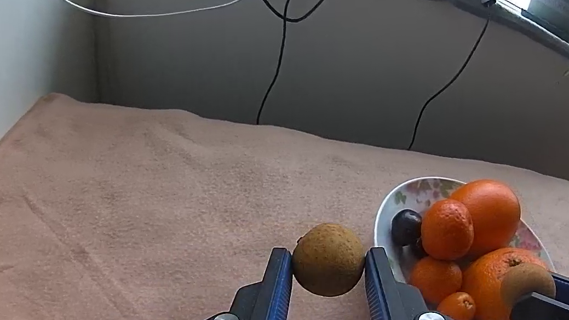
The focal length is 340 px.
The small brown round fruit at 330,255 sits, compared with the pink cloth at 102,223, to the right in the photo.
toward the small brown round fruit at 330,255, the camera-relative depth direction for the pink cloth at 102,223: closer
